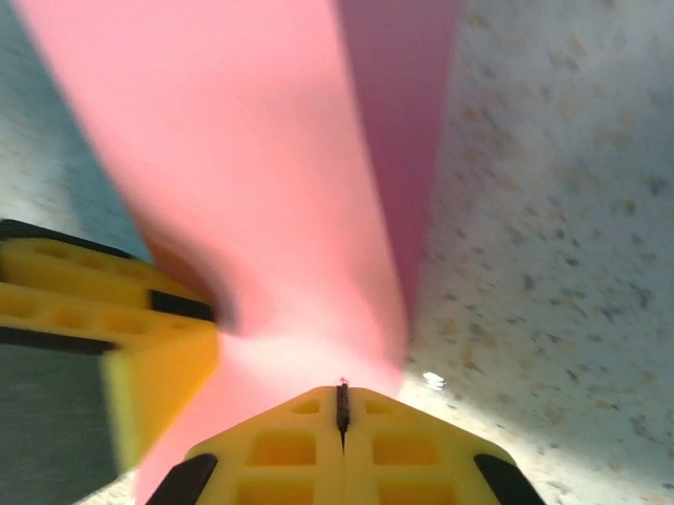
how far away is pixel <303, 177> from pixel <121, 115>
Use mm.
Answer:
~77 mm
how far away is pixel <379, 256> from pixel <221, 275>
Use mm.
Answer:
~57 mm
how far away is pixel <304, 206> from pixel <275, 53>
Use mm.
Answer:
~38 mm
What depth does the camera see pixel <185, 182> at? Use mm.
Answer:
About 129 mm from the camera.
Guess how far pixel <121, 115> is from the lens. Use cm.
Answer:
13.7 cm.
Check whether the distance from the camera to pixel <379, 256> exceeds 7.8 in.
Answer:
nope
